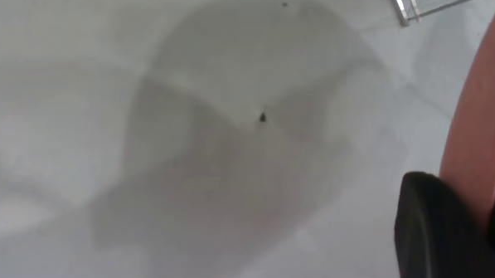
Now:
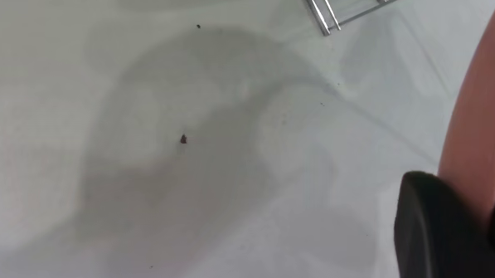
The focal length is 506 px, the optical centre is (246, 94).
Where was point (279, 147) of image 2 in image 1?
[350, 135]
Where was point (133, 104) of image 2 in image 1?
[218, 77]
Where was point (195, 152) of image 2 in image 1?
[272, 131]
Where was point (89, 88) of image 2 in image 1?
[179, 56]
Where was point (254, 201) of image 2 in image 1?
[323, 187]
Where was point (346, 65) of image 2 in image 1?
[420, 59]
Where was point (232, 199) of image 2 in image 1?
[303, 183]
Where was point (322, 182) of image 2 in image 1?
[389, 176]
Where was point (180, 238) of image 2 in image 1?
[253, 215]
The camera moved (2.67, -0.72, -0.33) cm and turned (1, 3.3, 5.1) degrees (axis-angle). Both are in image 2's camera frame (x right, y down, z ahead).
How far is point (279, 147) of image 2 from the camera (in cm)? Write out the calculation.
In image 1: (350, 135)
Lens distortion: small
With the camera's turn undone = (350, 135) rotated by (-1, -3.3, -5.1) degrees = (324, 135)
Disparity in x = 324 − 279 = 45 px
Pixels from centre = 324 − 246 = 78 px
Depth = (focal length × move right − pixels from centre × move ahead) ÷ disparity = (506 × 2.67 − 78 × (-0.33)) ÷ 45 = (1351.02 − (-25.74)) ÷ 45 = 1376.76 ÷ 45 = 30.6 cm
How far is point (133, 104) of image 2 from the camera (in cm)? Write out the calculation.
In image 1: (218, 77)
Lens distortion: small
With the camera's turn undone = (218, 77) rotated by (-1, -3.3, -5.1) degrees = (188, 90)
Disparity in x = 188 − 133 = 55 px
Pixels from centre = 188 − 246 = -58 px
Depth = (focal length × move right − pixels from centre × move ahead) ÷ disparity = (506 × 2.67 − (-58) × (-0.33)) ÷ 55 = (1351.02 − 19.14) ÷ 55 = 1331.88 ÷ 55 = 24.2 cm
